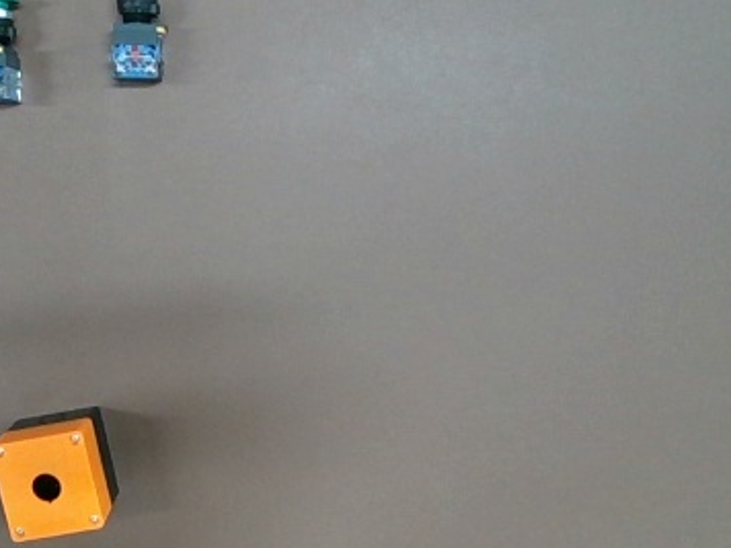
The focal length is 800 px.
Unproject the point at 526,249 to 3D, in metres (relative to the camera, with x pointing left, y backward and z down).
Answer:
(-0.123, -0.640, -0.019)

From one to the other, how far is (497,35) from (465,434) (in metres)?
0.311

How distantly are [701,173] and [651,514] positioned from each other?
0.913ft

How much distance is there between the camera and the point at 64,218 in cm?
59.6

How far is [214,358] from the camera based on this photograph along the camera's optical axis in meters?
0.624

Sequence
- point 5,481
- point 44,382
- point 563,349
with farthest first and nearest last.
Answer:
point 563,349 → point 44,382 → point 5,481

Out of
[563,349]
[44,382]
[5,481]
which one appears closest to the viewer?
[5,481]

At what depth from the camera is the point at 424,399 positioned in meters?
0.648

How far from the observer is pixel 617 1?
622 millimetres

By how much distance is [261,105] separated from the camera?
60.2 cm

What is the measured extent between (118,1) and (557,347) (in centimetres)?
42.8

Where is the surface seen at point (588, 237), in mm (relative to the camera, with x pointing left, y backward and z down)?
(-170, -644, -28)

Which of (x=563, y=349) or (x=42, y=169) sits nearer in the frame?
(x=42, y=169)

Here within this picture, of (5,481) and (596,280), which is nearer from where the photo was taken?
(5,481)

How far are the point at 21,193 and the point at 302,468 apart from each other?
314mm

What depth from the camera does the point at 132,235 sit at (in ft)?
1.982

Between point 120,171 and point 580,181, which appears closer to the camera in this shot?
point 120,171

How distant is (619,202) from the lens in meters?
0.644

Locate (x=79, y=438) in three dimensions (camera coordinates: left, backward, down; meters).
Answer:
(0.210, -0.558, 0.121)

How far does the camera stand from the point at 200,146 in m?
0.601

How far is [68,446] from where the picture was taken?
0.558m

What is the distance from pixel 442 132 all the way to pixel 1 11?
337 millimetres

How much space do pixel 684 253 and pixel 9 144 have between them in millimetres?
531
